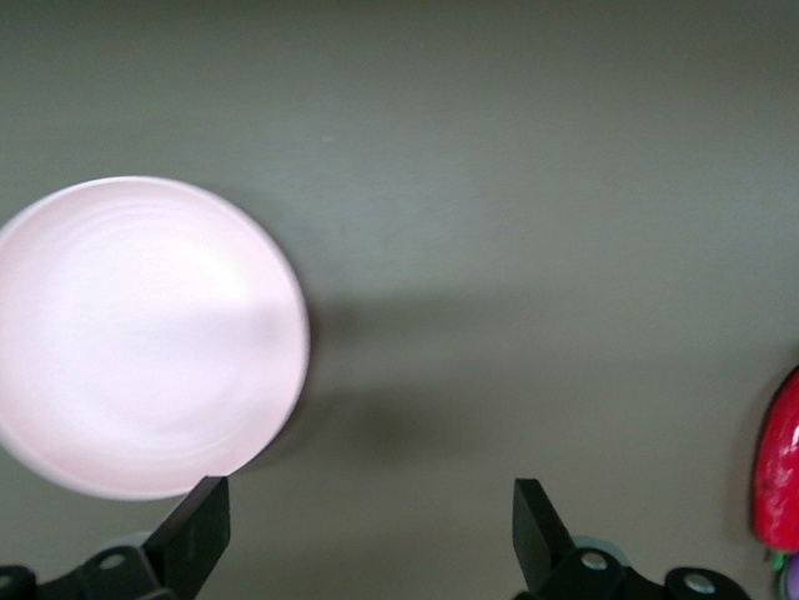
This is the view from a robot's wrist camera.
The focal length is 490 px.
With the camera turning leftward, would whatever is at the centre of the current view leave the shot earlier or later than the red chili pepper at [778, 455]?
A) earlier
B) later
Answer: B) later
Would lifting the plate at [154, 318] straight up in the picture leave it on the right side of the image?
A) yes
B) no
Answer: B) no
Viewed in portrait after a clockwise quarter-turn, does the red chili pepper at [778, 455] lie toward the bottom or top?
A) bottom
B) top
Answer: A) bottom
